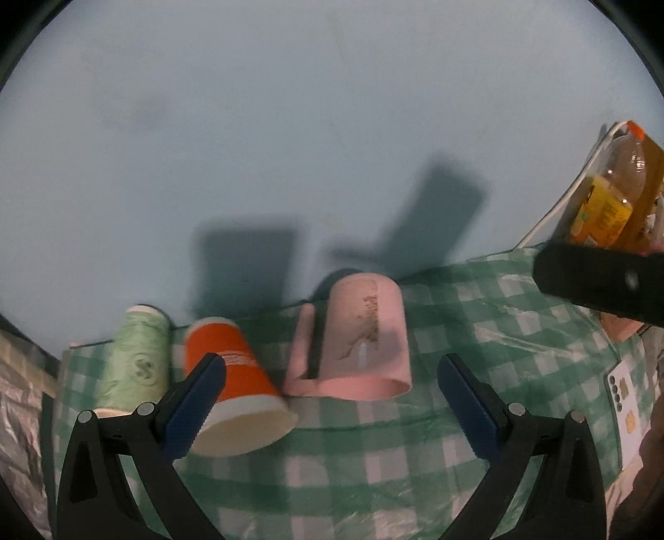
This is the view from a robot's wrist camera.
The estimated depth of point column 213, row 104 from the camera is one hundred four millimetres.
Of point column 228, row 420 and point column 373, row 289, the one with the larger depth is point column 373, row 289.
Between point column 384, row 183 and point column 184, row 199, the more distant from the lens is point column 384, row 183.
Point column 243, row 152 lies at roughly one hundred thirty-two millimetres from the camera.
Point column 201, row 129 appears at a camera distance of one hundred thirteen millimetres.
